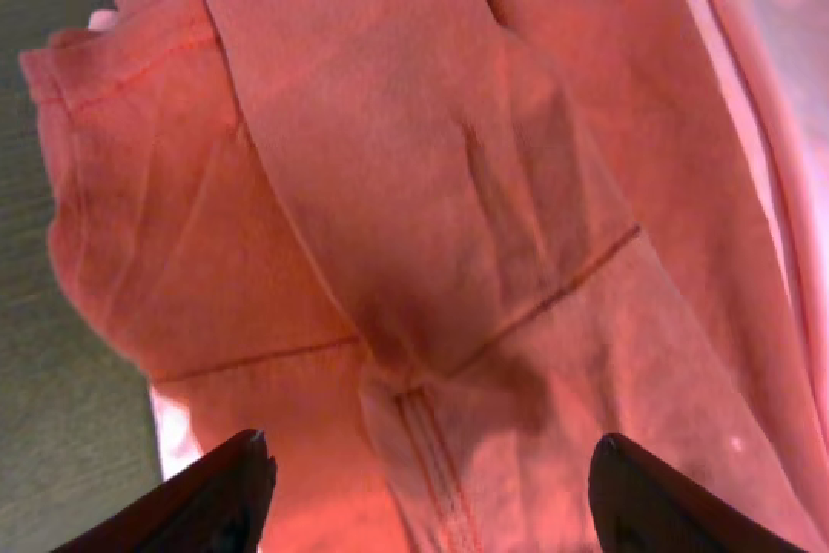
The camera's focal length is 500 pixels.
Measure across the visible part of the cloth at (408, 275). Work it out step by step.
Actual span ~ 21.3 cm
Opposite edges: (59, 275), (825, 275)
Apparent span = 825 - 59 = 766 px
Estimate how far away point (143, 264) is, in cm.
13.6
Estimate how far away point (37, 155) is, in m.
0.17
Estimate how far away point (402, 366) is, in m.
0.12
